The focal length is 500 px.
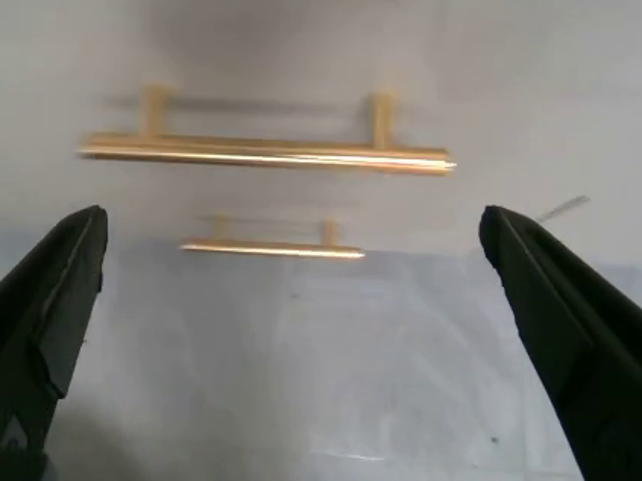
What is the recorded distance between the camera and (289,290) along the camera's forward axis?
0.592 m

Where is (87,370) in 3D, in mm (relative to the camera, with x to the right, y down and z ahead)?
(-277, 155, 562)

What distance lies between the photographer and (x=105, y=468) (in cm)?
54.5

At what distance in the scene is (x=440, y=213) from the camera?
0.375 m

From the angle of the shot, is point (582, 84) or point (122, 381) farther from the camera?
point (122, 381)

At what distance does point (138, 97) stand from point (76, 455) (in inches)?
19.68

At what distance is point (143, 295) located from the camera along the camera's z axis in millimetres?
580

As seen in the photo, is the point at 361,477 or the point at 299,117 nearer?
the point at 299,117

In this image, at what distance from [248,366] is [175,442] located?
116 mm

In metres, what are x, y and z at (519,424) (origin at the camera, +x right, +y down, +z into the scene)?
(0.214, 0.200, 0.574)

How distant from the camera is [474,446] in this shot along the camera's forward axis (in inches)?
22.05

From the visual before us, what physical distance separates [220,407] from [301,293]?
15.9 centimetres

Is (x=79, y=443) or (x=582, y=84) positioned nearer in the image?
(x=582, y=84)

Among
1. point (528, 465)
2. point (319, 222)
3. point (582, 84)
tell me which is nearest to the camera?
point (582, 84)

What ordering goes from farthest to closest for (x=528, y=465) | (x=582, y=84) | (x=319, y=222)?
1. (x=528, y=465)
2. (x=319, y=222)
3. (x=582, y=84)

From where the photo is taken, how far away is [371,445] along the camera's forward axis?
21.78 inches

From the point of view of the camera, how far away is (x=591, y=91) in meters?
0.211

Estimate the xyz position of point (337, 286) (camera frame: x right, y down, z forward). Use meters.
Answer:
(0.018, 0.053, 0.595)

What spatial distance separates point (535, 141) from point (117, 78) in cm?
19.8

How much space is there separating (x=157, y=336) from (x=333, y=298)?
0.698 feet

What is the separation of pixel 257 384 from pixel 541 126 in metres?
0.426

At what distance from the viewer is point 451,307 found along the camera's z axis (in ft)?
1.975

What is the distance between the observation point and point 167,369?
0.563m
